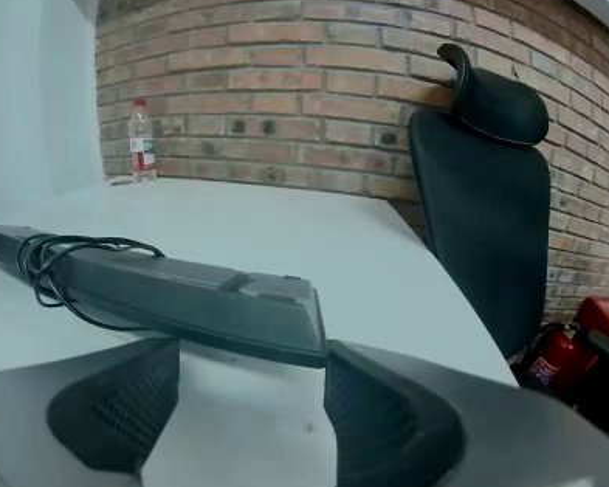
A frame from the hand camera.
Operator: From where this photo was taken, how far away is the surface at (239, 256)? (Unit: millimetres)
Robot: approximately 265 mm
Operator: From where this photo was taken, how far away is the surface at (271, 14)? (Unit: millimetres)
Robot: approximately 411 mm
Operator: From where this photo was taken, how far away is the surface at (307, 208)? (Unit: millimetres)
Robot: approximately 450 mm
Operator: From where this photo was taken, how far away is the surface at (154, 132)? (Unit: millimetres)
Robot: approximately 535 mm
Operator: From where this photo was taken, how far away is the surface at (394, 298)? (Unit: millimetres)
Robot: approximately 232 mm
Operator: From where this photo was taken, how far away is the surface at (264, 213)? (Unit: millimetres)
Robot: approximately 402 mm
